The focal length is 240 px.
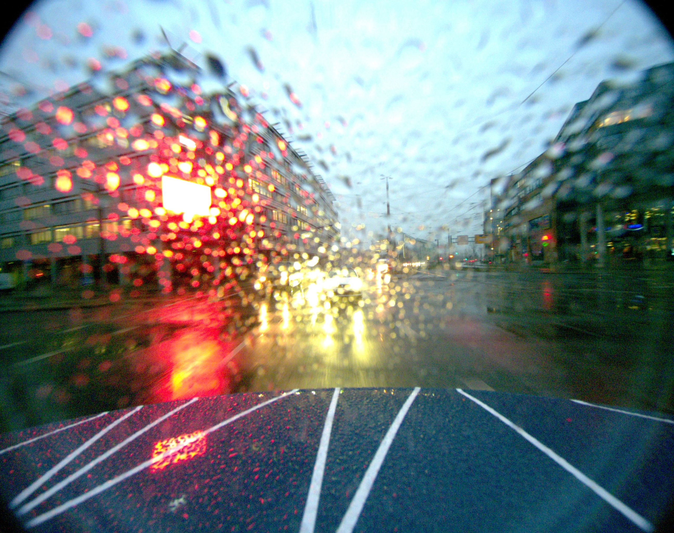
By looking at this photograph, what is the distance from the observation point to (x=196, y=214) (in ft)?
85.1

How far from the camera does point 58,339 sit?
6243mm

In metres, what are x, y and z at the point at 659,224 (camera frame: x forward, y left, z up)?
(44.86, -60.81, 8.42)

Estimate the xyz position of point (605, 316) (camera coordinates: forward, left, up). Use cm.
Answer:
(600, -677, -121)

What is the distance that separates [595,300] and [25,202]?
55.5 m

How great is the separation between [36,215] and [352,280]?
44.5 m

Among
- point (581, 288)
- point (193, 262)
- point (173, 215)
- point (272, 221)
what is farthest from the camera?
point (272, 221)

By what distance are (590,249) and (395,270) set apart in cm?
3956

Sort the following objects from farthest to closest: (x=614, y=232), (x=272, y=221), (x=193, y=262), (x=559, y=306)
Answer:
(x=614, y=232)
(x=272, y=221)
(x=193, y=262)
(x=559, y=306)

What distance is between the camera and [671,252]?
115 ft

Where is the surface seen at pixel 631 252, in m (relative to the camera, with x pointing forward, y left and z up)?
(45.62, -56.50, 3.25)

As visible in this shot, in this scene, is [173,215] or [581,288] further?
[173,215]

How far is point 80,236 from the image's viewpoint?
29320mm

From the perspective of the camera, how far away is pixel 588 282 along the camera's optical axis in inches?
531

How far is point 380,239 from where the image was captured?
23049mm

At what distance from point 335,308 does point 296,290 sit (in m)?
7.36

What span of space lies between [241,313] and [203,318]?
4.00 ft

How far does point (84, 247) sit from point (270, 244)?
21028 mm

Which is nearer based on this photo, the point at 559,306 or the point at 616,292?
the point at 559,306

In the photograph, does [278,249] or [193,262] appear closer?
[193,262]

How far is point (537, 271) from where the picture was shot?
23697 mm

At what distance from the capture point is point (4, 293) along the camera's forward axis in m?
21.8

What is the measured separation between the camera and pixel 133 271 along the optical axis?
3191 cm
